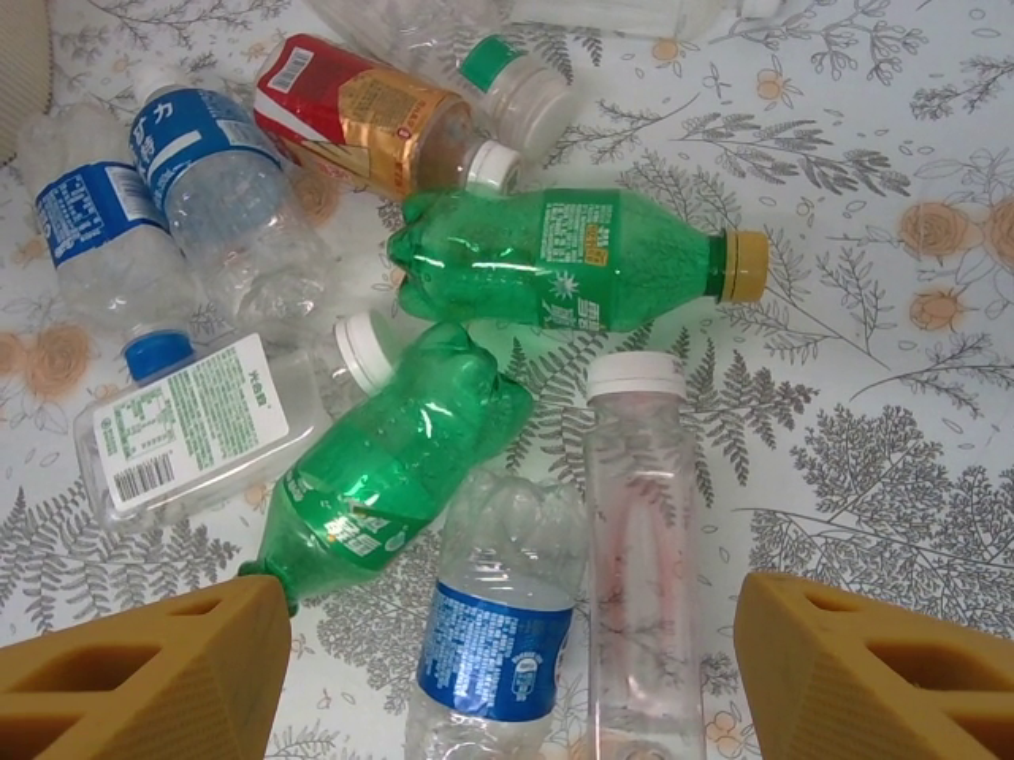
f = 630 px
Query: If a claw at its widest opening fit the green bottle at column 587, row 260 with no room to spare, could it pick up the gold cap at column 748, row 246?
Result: Yes.
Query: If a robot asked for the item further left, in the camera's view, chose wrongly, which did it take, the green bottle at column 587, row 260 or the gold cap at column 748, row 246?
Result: The gold cap.
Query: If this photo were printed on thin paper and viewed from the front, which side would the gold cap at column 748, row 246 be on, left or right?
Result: Right.
